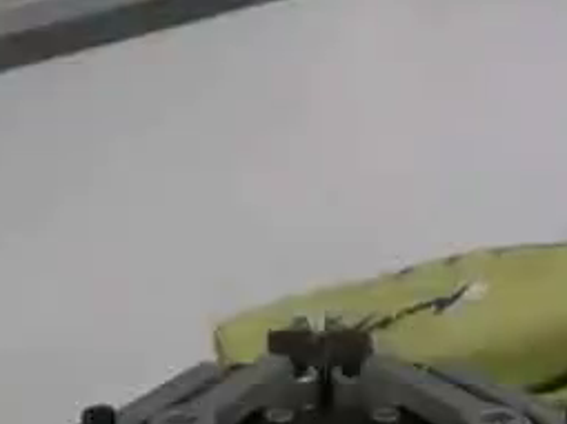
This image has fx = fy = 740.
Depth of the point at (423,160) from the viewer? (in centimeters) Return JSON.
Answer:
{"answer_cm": 36.6}
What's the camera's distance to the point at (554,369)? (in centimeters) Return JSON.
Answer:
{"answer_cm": 25.5}
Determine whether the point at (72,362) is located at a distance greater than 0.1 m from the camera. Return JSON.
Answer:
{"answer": true}
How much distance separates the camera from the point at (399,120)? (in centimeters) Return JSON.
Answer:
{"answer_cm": 40.5}
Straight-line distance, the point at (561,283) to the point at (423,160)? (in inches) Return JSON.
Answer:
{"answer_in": 4.5}
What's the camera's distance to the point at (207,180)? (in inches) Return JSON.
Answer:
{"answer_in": 15.2}
